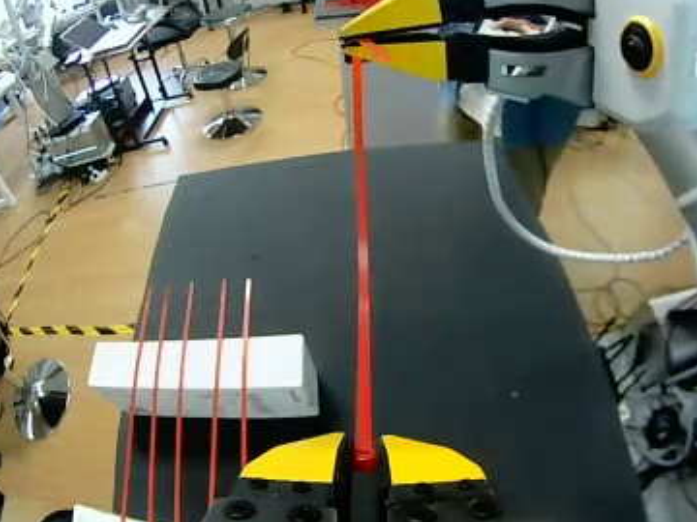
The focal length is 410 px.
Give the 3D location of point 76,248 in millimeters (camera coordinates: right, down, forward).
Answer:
(-1477, -69, 1871)

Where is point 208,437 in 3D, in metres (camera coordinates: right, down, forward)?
(-0.185, 0.229, 0.476)

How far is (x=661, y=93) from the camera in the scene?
120mm

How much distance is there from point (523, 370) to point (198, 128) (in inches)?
100.13

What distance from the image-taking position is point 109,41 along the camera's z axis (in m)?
1.795

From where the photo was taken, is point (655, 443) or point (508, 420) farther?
point (655, 443)

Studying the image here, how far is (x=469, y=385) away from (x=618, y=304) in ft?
4.176

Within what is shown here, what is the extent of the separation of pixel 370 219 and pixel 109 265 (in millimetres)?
1624

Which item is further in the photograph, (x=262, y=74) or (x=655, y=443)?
(x=262, y=74)

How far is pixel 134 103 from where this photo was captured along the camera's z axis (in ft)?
8.347

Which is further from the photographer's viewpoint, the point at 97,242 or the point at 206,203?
the point at 97,242

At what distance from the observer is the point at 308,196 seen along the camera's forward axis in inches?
29.49

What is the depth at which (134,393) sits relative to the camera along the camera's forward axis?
16.12 inches

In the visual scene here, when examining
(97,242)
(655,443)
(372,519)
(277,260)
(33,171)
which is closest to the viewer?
(372,519)

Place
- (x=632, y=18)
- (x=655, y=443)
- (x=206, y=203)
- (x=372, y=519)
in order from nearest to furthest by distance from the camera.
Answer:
1. (x=632, y=18)
2. (x=372, y=519)
3. (x=206, y=203)
4. (x=655, y=443)

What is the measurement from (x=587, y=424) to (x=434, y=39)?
498 millimetres

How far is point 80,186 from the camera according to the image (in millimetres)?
2226

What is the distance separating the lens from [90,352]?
146.8 centimetres

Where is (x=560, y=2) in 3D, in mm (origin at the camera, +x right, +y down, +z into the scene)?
(101, -126, 150)

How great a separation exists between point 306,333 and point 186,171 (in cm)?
193.9

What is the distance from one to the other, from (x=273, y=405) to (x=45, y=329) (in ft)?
5.784

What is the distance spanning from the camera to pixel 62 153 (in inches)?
84.58

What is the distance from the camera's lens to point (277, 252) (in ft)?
2.191
